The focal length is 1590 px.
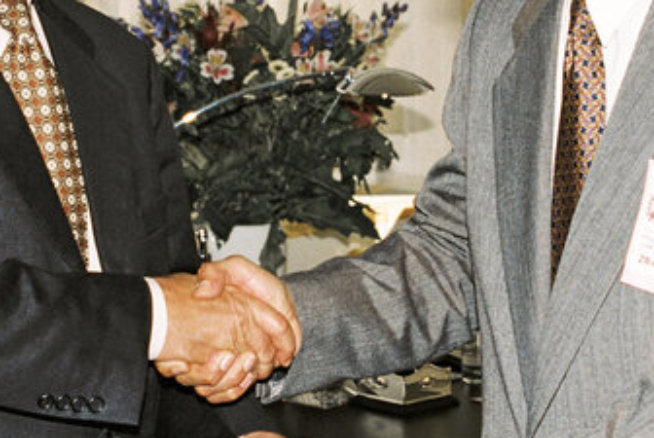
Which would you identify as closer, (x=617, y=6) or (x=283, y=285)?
(x=617, y=6)

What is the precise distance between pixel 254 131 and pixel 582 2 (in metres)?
1.34

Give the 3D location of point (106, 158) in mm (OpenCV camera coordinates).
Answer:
(-283, -77, 2027)

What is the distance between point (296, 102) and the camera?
127 inches

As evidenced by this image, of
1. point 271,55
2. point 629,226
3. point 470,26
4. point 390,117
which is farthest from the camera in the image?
point 390,117

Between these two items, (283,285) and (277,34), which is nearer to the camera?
(283,285)

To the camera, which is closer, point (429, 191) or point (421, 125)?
point (429, 191)

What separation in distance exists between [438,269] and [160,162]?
43 cm

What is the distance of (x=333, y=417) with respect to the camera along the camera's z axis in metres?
2.81

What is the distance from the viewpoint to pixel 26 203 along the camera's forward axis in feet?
6.16

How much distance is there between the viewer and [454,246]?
2.29 meters

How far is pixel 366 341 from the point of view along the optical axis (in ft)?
7.36

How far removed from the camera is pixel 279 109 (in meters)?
3.19

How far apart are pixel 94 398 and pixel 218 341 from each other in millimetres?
293

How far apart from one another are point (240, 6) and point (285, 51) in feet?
0.50

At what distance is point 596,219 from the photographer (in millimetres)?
1763

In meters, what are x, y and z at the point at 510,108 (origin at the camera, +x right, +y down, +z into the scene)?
(0.23, -0.14, 1.95)

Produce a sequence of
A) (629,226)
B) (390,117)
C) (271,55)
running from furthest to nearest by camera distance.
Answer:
(390,117), (271,55), (629,226)

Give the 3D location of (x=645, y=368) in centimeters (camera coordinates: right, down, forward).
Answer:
(34, 16, 173)

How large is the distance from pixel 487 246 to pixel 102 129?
20.5 inches

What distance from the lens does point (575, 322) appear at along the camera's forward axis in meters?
1.76

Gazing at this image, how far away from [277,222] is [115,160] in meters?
1.12

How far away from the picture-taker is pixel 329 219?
3171mm
